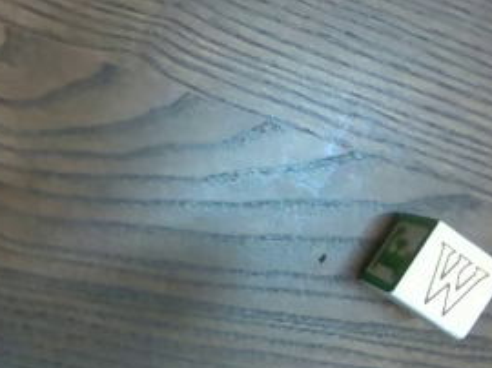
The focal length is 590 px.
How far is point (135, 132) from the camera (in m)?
0.213
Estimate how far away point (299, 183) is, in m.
0.220
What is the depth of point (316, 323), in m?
0.224
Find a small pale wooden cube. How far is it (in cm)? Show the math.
Pixel: (440, 276)
Edge pixels: (410, 311), (458, 234)
Size in pixels = √((458 − 410)² + (311 − 234)²) = 91 px
Real size ≈ 3.0 cm
Distance from the camera = focal length × real size ÷ size in pixels = 590 × 3.0 ÷ 91 = 19.5 cm
